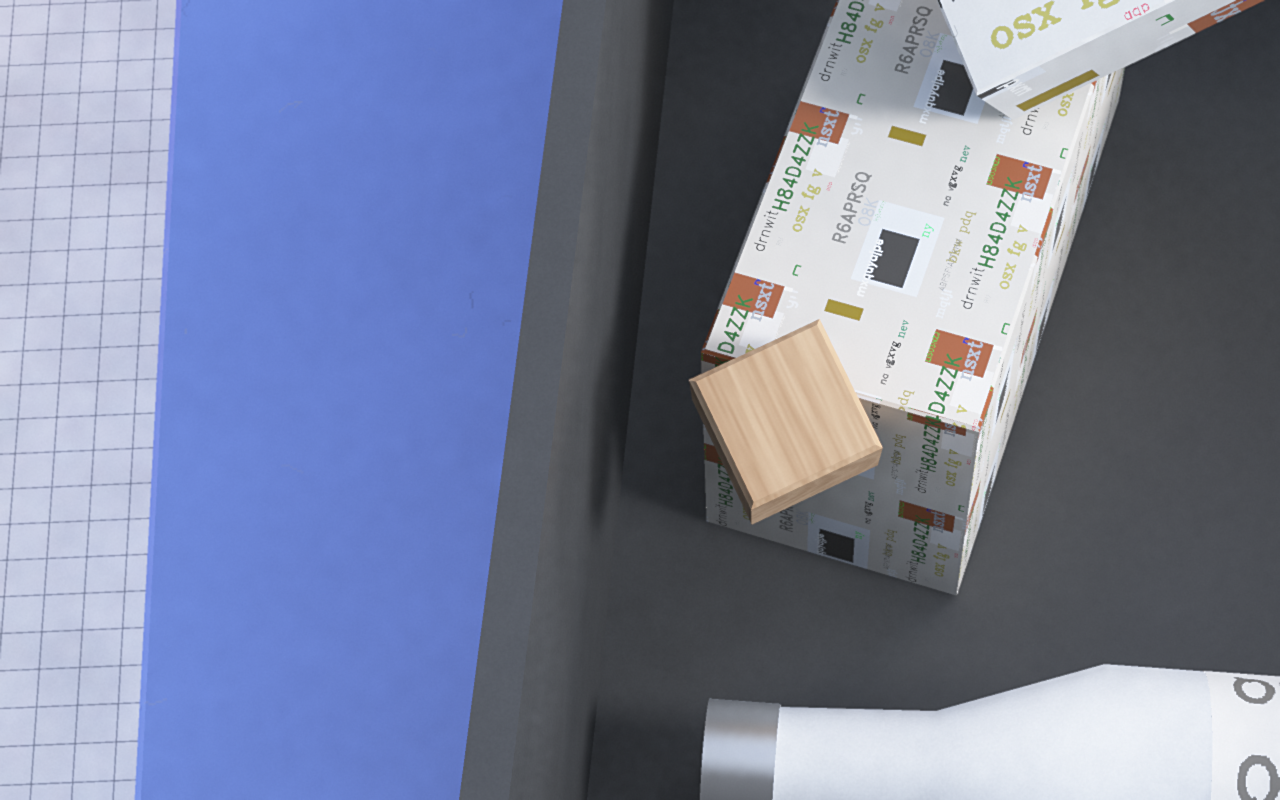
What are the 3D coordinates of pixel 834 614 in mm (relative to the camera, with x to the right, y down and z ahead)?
(50, 55, 770)

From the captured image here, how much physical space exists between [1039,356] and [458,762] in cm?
18.9

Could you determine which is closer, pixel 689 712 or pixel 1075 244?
pixel 689 712

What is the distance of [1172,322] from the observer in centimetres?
80.7

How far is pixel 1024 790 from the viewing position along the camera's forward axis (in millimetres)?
691

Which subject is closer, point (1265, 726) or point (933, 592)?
point (1265, 726)

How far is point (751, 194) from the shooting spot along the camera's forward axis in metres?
0.83

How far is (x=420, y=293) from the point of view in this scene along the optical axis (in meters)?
0.82

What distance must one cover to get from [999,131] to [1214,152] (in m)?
0.12

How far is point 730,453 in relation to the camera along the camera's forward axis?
667 millimetres

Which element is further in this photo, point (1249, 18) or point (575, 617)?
point (1249, 18)

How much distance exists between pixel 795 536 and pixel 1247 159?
0.17 meters

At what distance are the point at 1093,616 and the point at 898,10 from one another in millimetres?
161

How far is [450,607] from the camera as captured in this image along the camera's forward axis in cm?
77.8

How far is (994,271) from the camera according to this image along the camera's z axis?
71.0cm

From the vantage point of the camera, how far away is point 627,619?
0.77 metres

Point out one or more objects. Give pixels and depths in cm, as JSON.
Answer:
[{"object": "cube", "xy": [785, 421], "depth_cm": 66.7}]

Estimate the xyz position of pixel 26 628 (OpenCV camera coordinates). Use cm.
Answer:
(-29.5, 11.0, 145.3)
